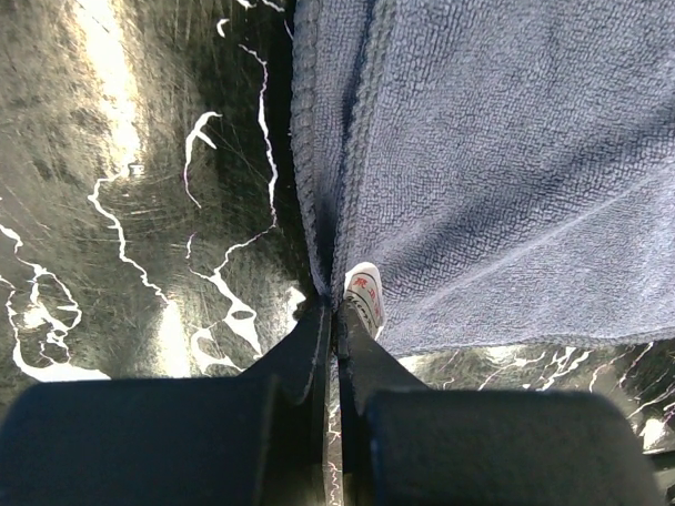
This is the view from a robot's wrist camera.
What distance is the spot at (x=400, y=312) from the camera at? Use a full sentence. The estimated depth of the spot at (x=400, y=312) from the camera is 6.1 in.
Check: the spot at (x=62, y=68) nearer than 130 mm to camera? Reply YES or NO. YES
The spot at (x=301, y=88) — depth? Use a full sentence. The spot at (x=301, y=88) is at a depth of 4.1 in.
